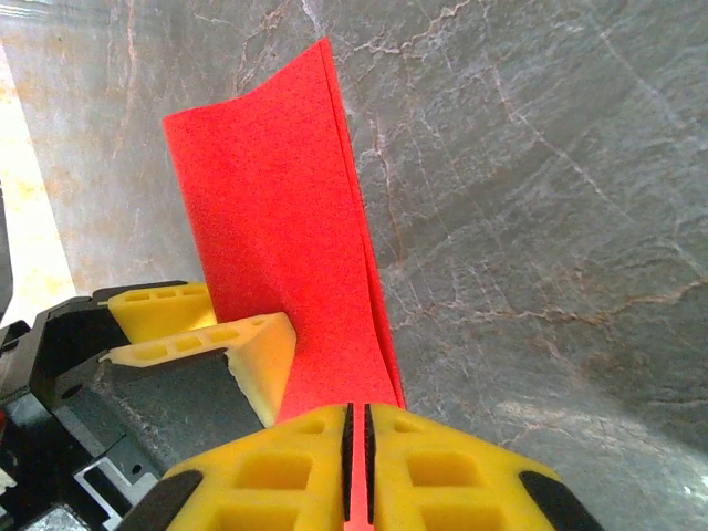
depth reading for the point at [685, 205] ... 2.9 inches.
the point at [675, 132] z-depth ... 2.8 inches.
the point at [43, 112] z-depth ... 18.4 inches.
3D dist the point at [49, 183] to the point at [685, 205] ... 25.9 inches.
the point at [457, 224] distance from viewpoint ... 4.2 inches.
estimated 3D distance, the point at [43, 112] to the point at [531, 285] ... 22.0 inches.
the point at [294, 308] distance to camera ... 6.6 inches.
